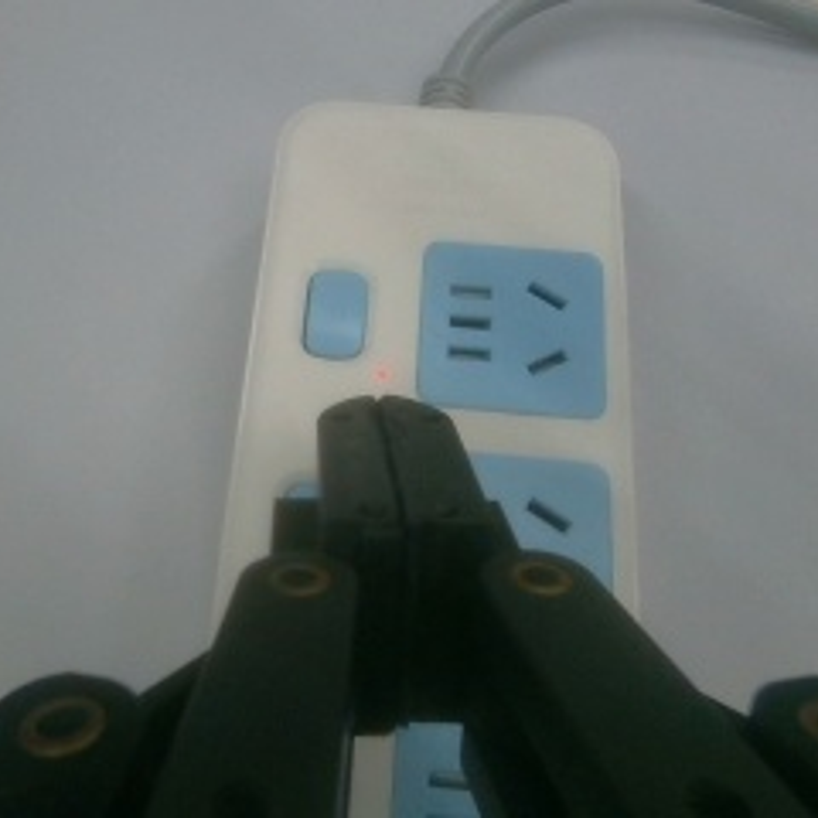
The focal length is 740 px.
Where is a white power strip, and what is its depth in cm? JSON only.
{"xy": [437, 206], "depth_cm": 14.8}
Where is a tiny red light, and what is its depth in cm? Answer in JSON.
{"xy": [383, 373], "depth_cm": 13.7}
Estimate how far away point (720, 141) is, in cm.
18.8
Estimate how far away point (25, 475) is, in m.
0.16
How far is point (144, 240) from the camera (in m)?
0.18
